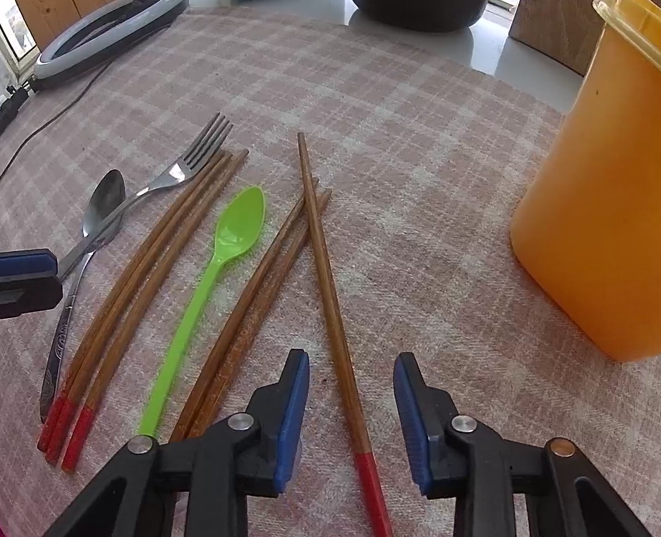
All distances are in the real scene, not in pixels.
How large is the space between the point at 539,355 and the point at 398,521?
0.106 meters

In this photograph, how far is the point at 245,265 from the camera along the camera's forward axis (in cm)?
16.9

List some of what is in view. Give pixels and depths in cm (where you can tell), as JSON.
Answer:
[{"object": "yellow bin", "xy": [657, 218]}, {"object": "green spoon", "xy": [218, 262], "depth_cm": 16.3}, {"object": "lone chopstick", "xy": [328, 273], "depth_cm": 15.8}, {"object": "checked cloth", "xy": [399, 120], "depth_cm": 20.8}]

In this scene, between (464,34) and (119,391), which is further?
(464,34)

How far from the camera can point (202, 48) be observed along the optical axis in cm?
26.7

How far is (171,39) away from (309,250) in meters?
0.324

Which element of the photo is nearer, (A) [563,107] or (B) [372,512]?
(B) [372,512]

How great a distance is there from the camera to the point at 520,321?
15.0 cm

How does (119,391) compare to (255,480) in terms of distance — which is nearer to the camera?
(255,480)

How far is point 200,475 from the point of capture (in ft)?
0.190

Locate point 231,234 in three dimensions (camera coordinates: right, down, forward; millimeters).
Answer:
(-52, -17, 169)

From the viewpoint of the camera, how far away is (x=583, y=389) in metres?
0.132

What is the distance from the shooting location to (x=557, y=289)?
144 millimetres

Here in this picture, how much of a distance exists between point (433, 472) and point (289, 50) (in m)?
0.311

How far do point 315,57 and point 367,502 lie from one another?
30.6 cm

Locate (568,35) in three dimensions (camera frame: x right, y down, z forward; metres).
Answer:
(0.258, -0.260, 0.233)

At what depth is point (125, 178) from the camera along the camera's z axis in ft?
0.655

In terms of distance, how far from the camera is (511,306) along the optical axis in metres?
0.154
